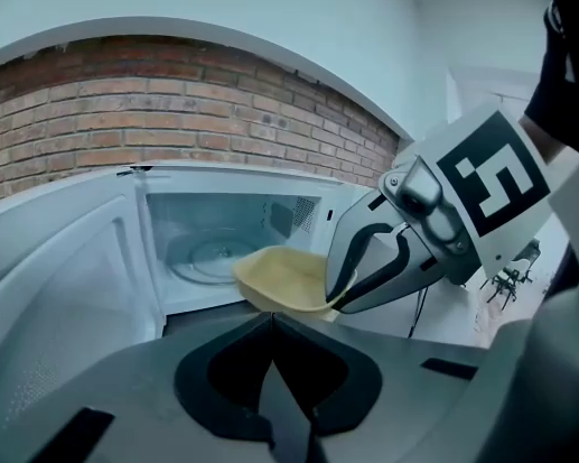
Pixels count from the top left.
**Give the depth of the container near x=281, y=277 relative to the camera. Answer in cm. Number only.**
25.8

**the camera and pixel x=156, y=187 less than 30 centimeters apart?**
Yes.

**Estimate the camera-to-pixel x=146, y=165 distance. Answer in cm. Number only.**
13.9

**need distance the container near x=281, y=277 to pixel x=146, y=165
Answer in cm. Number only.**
23.6

